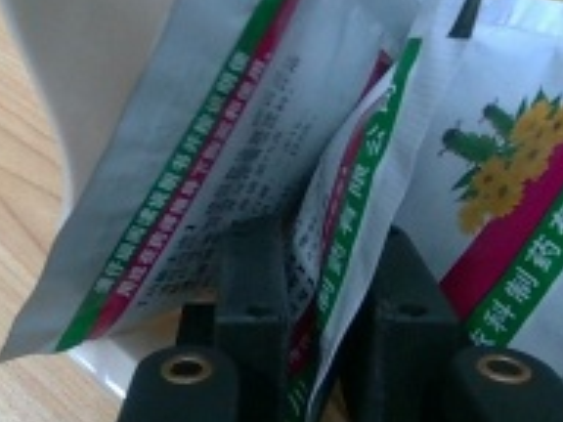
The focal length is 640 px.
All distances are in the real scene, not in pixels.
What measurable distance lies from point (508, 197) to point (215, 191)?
0.051 metres

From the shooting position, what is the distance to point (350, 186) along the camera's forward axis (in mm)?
84

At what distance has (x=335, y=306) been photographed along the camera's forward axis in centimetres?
8.5

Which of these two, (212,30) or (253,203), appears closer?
(212,30)

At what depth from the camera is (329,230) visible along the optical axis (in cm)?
8.9

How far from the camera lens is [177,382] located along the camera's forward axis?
6.8 cm

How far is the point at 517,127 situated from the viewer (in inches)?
4.32

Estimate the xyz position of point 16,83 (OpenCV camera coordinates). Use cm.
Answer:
(-8.0, -3.8, 18.9)

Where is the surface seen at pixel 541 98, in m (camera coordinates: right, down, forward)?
(0.042, -0.018, 0.107)

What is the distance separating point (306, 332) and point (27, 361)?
88 mm

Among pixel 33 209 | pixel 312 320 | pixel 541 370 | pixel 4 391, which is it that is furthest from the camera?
pixel 33 209

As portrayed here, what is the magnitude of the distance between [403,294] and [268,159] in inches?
1.15

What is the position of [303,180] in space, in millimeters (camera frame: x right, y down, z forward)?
(4, -5, 109)

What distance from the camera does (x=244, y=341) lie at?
76 millimetres

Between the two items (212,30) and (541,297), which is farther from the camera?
(541,297)

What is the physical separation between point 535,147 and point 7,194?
5.21 inches

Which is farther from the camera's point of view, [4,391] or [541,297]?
[4,391]

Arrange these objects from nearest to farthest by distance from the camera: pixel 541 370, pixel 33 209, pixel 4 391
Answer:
pixel 541 370 < pixel 4 391 < pixel 33 209

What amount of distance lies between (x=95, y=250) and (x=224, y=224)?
0.022m

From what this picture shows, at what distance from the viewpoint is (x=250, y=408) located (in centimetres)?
7.7

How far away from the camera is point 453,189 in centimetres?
10.0

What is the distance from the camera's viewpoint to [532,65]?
0.109m

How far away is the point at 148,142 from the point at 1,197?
108 mm
